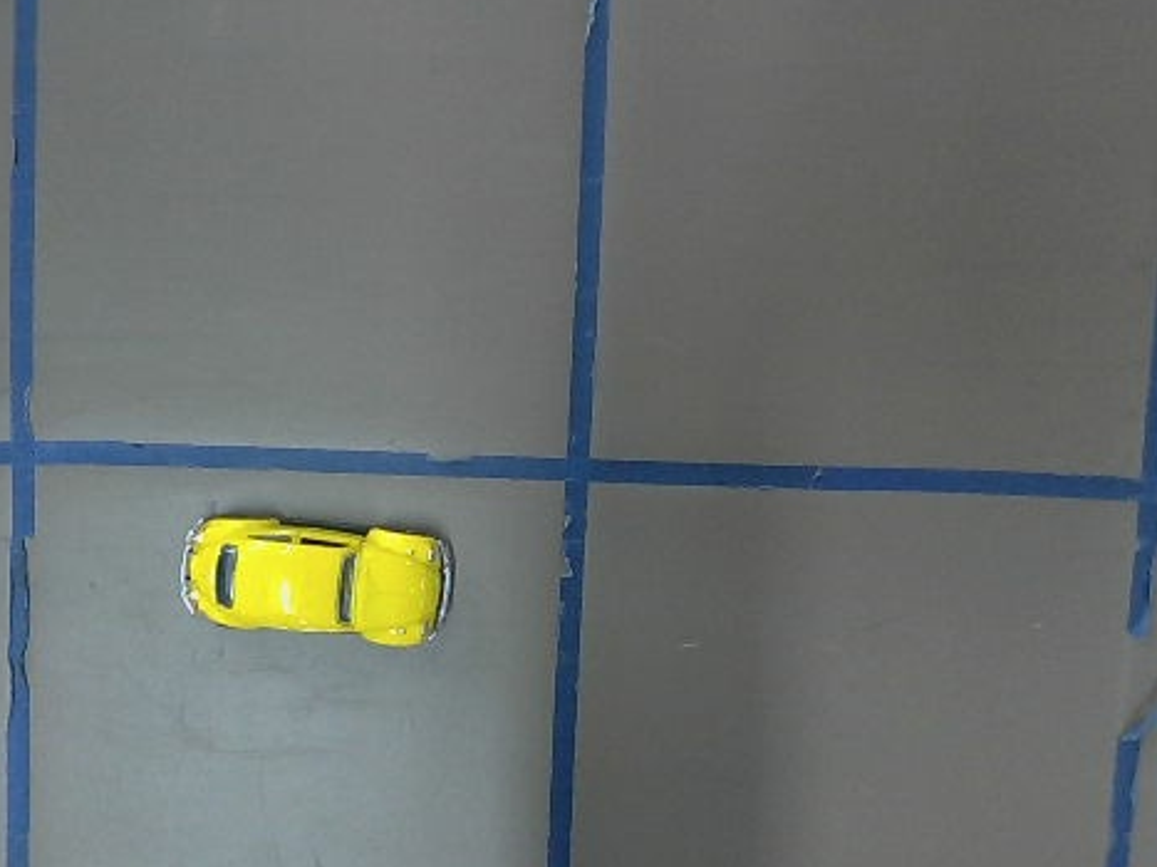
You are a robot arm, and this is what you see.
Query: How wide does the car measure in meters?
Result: 0.04
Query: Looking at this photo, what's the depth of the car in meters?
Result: 0.46
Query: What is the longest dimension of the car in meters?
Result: 0.11
